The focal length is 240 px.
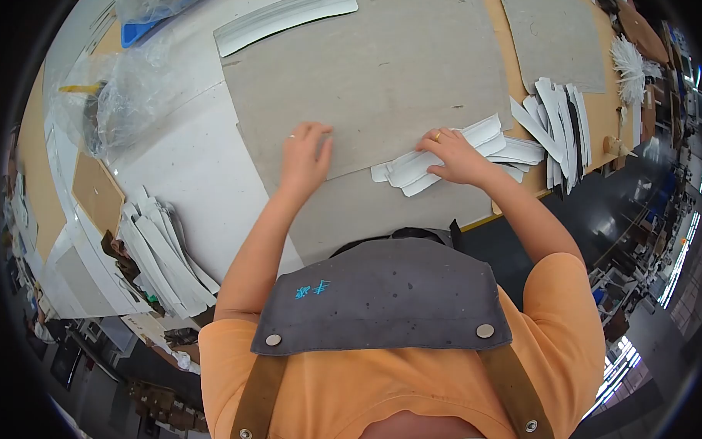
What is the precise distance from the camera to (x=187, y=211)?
43.4 centimetres

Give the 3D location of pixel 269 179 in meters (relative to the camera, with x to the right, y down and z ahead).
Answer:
(-0.155, -0.075, 0.429)

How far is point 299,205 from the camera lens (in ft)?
1.087

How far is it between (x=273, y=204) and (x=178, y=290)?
403 mm

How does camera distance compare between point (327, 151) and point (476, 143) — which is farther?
point (476, 143)

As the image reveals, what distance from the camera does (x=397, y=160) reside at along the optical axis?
0.431m

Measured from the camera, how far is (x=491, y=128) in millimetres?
401

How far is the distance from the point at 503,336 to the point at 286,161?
13.37 inches

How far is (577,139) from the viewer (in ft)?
1.300

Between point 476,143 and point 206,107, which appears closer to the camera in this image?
point 206,107

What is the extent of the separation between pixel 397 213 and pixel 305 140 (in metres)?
0.238

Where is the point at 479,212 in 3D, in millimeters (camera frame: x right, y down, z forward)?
(297, -14, 490)

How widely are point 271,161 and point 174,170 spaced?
0.733 ft

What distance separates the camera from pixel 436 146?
362 millimetres

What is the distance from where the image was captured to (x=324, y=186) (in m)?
0.452

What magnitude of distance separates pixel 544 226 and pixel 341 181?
14.20 inches

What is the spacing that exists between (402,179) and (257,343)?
37.3cm

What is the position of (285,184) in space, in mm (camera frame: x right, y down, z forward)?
(-95, -50, 330)

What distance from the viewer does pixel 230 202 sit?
0.442 metres

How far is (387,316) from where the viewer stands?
0.187 m
